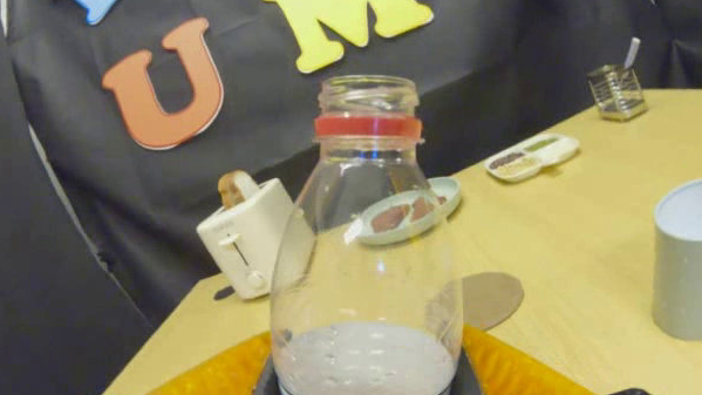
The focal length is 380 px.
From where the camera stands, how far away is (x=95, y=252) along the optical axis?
33.42 inches

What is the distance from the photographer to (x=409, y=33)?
791mm

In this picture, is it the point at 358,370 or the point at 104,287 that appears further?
the point at 104,287

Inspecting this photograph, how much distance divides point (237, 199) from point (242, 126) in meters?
0.27

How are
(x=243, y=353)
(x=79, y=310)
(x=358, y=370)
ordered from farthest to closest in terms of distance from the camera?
(x=79, y=310)
(x=243, y=353)
(x=358, y=370)

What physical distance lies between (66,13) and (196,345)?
1074 mm

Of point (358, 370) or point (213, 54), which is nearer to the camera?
point (358, 370)

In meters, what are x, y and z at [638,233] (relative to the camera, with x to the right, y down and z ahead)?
(0.292, 0.049, 0.301)

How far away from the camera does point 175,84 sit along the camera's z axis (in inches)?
31.47

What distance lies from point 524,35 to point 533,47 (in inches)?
1.63

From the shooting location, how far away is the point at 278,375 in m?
0.11

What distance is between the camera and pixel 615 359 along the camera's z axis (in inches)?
7.13

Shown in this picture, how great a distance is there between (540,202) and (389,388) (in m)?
0.48

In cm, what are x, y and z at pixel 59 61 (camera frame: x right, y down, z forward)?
(-82.7, -41.5, 74.7)

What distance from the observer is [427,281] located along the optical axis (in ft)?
0.33

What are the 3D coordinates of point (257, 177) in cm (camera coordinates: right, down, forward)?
(-21.4, -5.0, 84.5)

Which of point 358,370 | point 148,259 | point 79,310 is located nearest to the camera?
point 358,370

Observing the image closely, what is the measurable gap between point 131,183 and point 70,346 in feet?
1.68

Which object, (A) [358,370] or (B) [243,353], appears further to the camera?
(B) [243,353]

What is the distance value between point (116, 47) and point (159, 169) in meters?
0.40

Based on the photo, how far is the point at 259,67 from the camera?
80.1cm

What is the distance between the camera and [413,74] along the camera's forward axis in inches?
31.82

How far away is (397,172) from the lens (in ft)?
0.34
